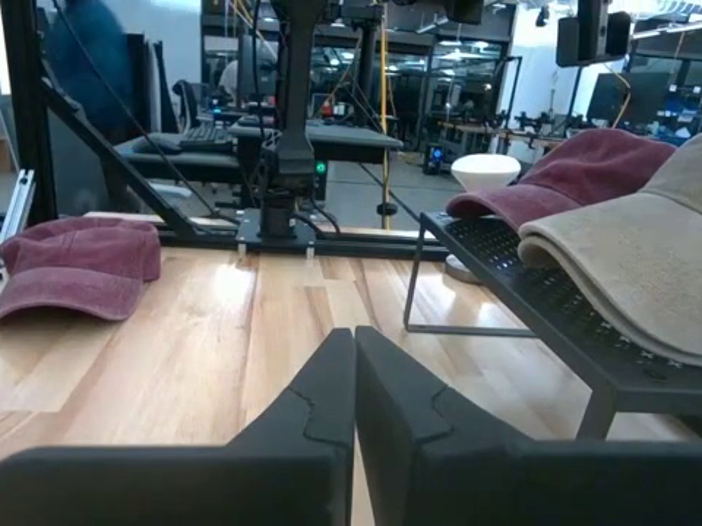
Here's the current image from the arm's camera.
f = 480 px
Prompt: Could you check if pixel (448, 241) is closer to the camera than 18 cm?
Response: no

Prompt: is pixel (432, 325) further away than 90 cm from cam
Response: no

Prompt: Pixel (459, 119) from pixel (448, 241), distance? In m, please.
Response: 4.499 m or so.

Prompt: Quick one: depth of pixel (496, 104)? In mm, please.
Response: The camera is 4560 mm from pixel (496, 104).

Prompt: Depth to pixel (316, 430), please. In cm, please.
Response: Approximately 6.1 cm.

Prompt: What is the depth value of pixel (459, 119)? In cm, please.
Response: Around 461.5 cm.

